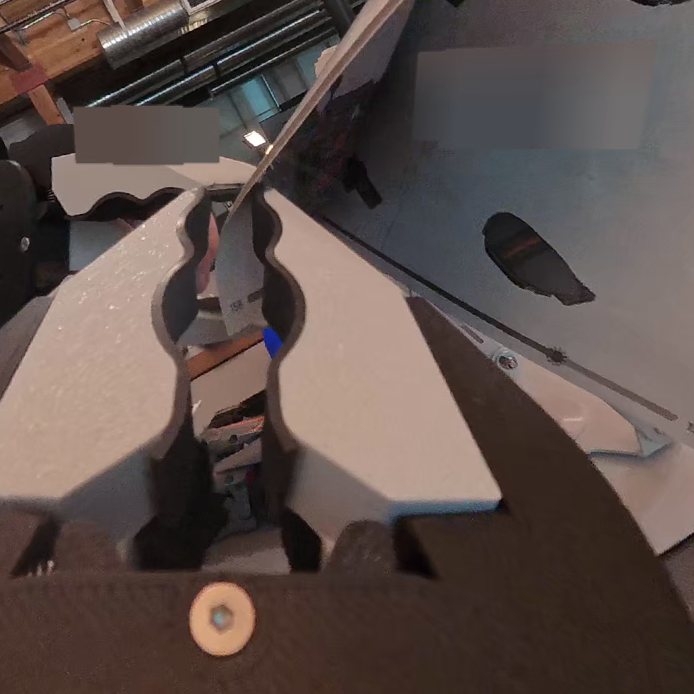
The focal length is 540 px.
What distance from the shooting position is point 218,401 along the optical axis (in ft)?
2.484

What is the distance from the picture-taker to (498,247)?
20.6cm

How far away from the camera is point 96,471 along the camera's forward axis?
2.54 inches

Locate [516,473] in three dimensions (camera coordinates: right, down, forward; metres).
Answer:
(0.019, 0.014, 0.077)

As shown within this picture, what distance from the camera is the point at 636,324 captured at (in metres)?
0.180

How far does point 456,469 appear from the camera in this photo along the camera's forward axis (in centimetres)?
7.5

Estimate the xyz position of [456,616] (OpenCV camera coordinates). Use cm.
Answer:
(0.9, 2.3, 5.9)

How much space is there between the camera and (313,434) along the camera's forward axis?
7.5cm

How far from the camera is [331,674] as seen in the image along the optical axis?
53 millimetres

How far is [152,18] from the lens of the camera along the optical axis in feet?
13.555

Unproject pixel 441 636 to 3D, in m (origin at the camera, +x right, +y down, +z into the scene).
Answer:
(0.007, 0.025, 0.057)

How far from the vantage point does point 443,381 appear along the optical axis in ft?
0.282
